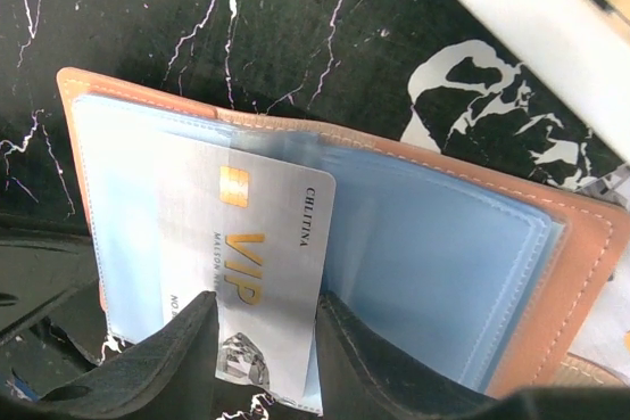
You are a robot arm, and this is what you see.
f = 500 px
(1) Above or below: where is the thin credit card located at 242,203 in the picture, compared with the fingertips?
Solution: Above
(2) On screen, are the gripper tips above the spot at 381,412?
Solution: Yes
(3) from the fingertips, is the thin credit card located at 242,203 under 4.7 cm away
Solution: Yes
